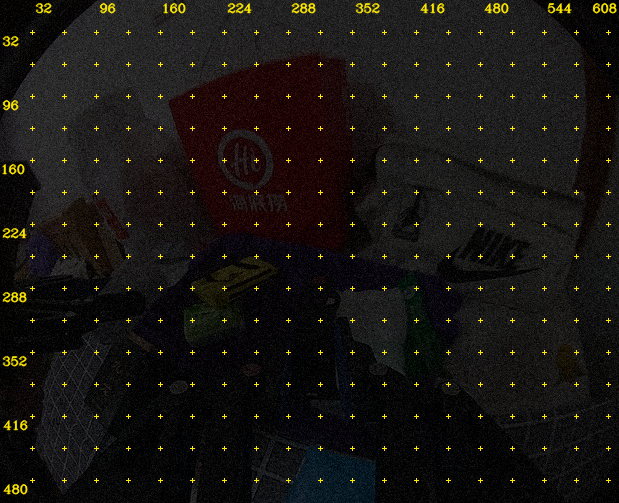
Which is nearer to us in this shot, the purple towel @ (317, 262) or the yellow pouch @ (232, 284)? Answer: the yellow pouch
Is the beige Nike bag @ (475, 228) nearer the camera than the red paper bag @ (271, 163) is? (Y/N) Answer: Y
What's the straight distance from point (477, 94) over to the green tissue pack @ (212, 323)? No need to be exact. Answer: 495 millimeters
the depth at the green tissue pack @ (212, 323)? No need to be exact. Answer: 252 millimeters
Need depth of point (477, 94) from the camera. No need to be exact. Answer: 230 millimeters
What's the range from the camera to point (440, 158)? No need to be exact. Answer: 222 millimeters
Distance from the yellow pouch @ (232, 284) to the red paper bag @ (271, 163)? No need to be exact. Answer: 152 millimeters
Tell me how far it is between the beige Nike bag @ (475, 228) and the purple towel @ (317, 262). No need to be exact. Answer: 204 millimeters
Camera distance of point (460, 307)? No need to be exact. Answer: 253 millimeters
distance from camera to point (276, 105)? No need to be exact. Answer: 217 millimeters
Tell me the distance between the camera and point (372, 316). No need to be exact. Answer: 228 millimeters
